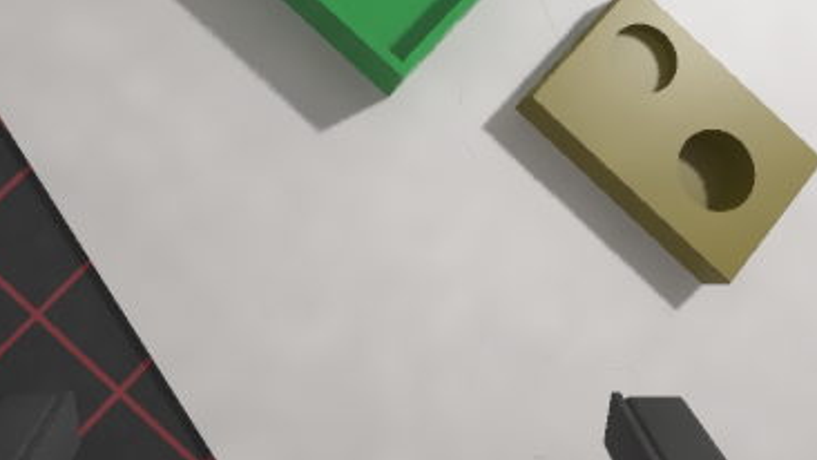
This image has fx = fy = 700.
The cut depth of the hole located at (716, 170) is 1 centimeter.
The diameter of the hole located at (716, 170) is 2 centimeters.
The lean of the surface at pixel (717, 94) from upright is 90 degrees.
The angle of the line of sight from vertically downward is 13 degrees.
